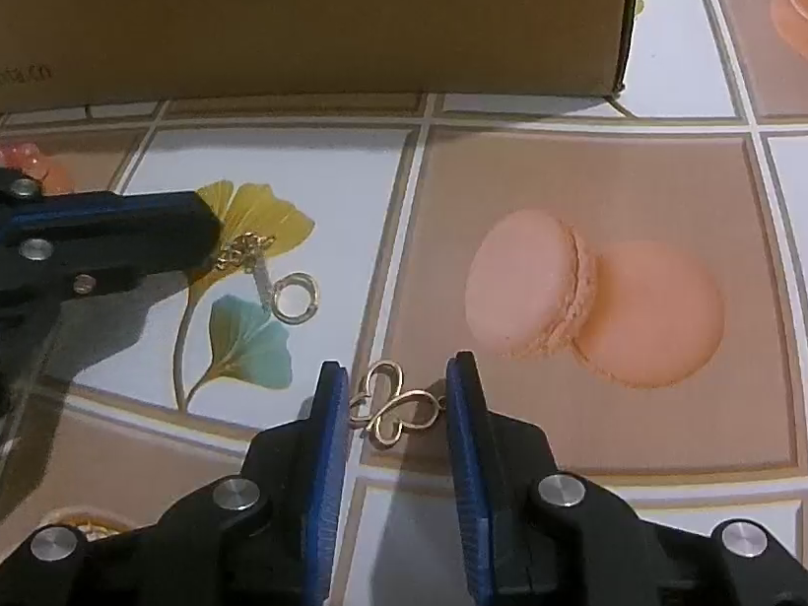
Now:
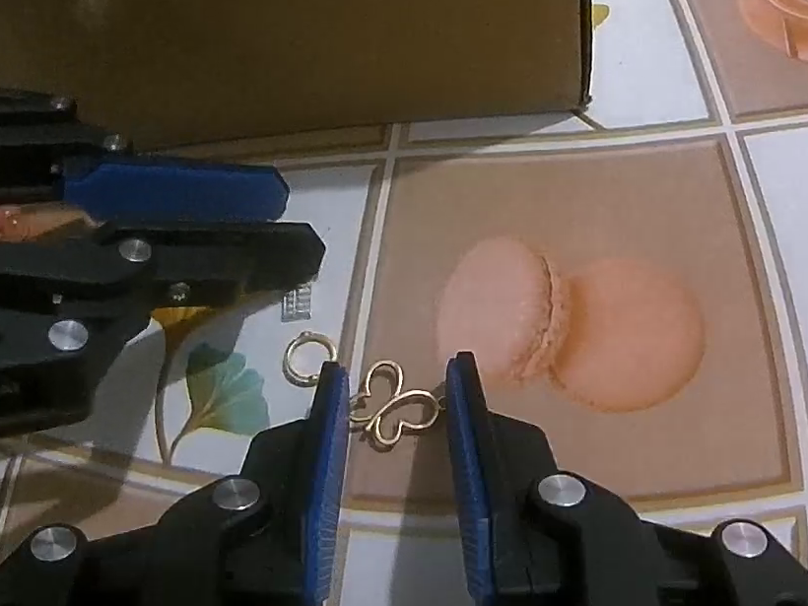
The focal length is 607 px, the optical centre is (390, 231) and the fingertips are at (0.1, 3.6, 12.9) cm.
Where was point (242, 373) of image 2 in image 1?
[266, 325]
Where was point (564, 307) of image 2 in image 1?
[590, 283]
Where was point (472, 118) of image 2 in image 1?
[507, 94]
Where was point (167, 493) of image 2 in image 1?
[182, 442]
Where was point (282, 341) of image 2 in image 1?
[306, 296]
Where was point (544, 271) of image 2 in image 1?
[572, 246]
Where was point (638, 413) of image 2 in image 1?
[656, 389]
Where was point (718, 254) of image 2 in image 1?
[739, 246]
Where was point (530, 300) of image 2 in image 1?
[557, 272]
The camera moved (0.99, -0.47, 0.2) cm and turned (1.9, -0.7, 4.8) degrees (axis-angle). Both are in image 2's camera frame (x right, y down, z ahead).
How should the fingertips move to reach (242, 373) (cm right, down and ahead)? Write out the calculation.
Same point in image 1: (266, 325)
Lens distortion: too large to triangulate
Depth ≈ 14.4 cm
Right of the camera ≈ -3.7 cm
Down from the camera ≈ 3.5 cm
Offset = (right, down, depth) − fingertips = (-3.7, 3.5, 14.4) − (0.1, 3.6, 12.9) = (-3.8, -0.1, 1.5) cm
Between the fingers? maybe
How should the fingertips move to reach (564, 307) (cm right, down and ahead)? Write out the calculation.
Same point in image 1: (590, 283)
Lens distortion: too large to triangulate
Depth ≈ 13.2 cm
Right of the camera = (x − centre x) × depth / focal length = (564 − 390) × 13.2 / 607 = 3.8 cm
Down from the camera = (y − centre y) × depth / focal length = (307 − 231) × 13.2 / 607 = 1.7 cm
Offset = (right, down, depth) − fingertips = (3.8, 1.7, 13.2) − (0.1, 3.6, 12.9) = (3.7, -1.9, 0.3) cm
Between the fingers? no
